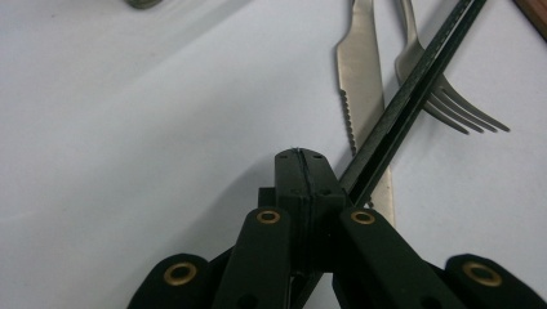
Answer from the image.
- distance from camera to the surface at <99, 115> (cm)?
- I'd say 12.7 centimetres.
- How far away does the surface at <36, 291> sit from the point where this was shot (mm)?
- Estimated at 103 millimetres.
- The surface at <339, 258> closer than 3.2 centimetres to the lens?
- No.
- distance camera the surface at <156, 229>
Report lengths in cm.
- 11.2 centimetres from the camera.
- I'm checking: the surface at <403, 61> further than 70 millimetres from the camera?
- Yes.
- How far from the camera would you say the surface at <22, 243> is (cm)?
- Close to 10.8 centimetres.
